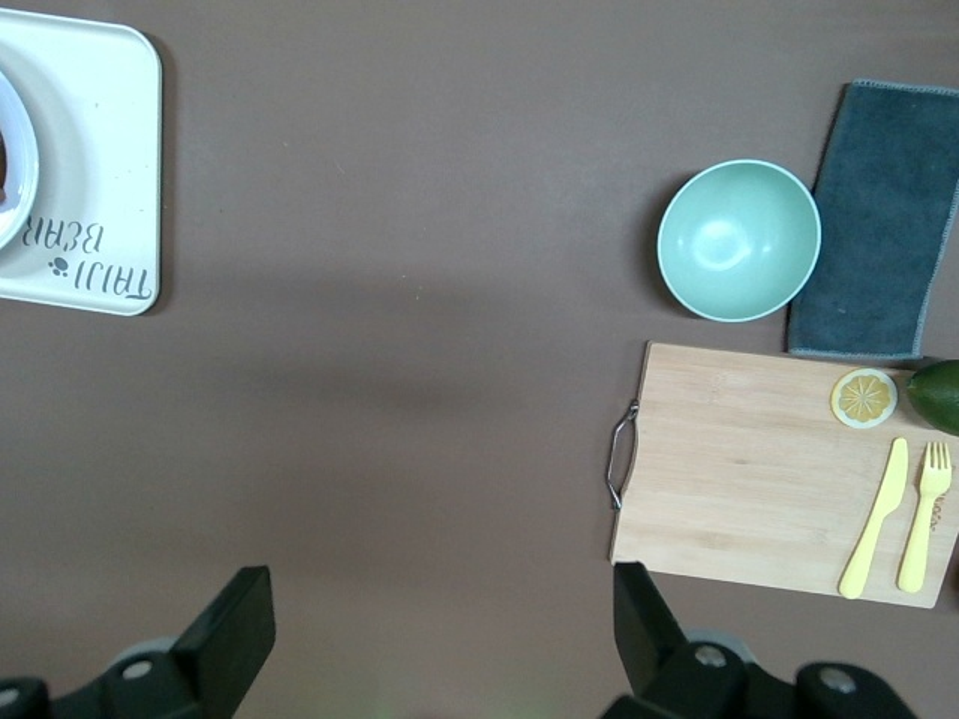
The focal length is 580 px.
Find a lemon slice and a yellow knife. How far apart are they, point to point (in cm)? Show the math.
Lemon slice: pixel (863, 397), depth ≈ 53.8 cm
Yellow knife: pixel (896, 468), depth ≈ 55.2 cm
Difference in the image plane ≈ 8.0 cm
Depth difference = 55.2 - 53.8 = 1.4 cm
Total distance = √(difference in the image plane² + depth difference²) = √(8.0² + 1.4²) = 8.1 cm
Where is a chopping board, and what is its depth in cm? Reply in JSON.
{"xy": [751, 487], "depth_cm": 56.7}
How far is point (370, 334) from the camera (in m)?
0.572
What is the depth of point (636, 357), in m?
0.559
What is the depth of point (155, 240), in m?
0.564
